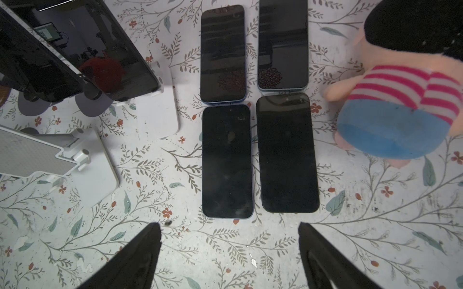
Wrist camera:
Tap the plush at pixel (401,111) on its side nearest the blue-edged phone at pixel (222,21). Does it scoot left or right as the camera sees it?
right

If the camera photo were rotated 360 degrees, which side of the blue-edged phone at pixel (222,21) would the plush at pixel (401,111) appear on: right or left?
right

A rangefinder aimed at the blue-edged phone at pixel (222,21) accidentally measured the plush at pixel (401,111) instead. Is the resulting reading for the blue-edged phone at pixel (222,21) too low or too high?
too low

If the picture were mirrored top-to-bottom, would the blue-edged phone at pixel (222,21) then sit nearer the bottom edge than the plush at pixel (401,111)?
yes

Starting at the camera, which would the arm touch after the longer straight move, the blue-edged phone at pixel (222,21) or the plush at pixel (401,111)?
the blue-edged phone

